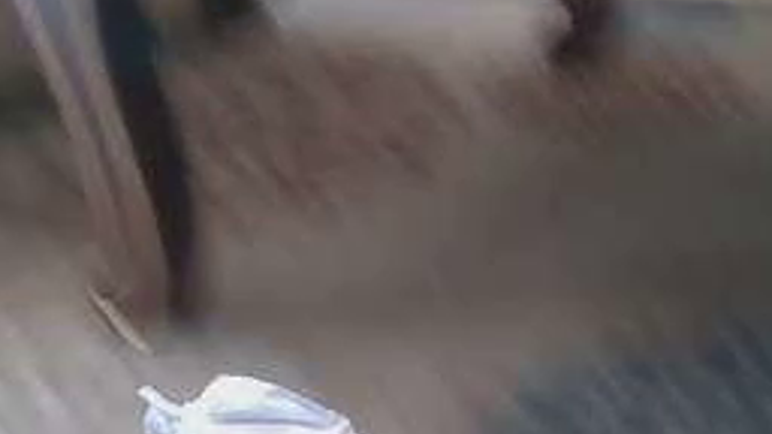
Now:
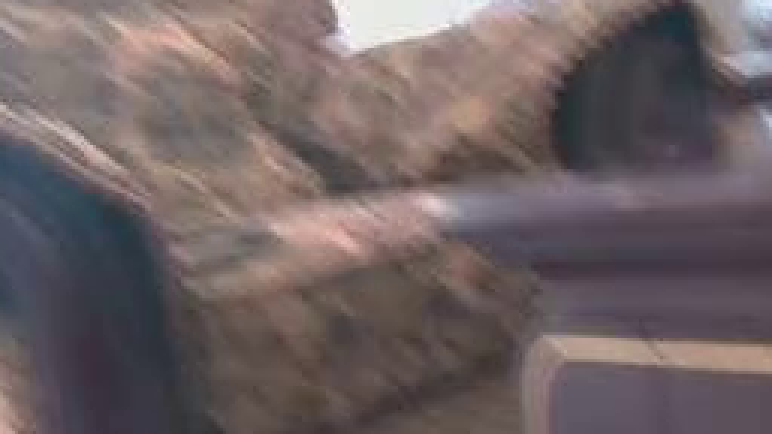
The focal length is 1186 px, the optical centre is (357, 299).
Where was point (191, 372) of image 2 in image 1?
out of view
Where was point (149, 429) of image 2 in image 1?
out of view
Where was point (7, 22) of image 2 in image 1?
out of view
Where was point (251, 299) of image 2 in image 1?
out of view
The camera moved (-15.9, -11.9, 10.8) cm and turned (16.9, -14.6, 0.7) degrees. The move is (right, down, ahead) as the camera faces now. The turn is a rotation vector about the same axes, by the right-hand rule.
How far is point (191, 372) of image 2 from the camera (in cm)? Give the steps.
In image 1: out of view, so can't triangulate
Depth by eye ≈ 110.1 cm
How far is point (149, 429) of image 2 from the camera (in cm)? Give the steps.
In image 1: out of view, so can't triangulate
Depth by eye ≈ 107.2 cm
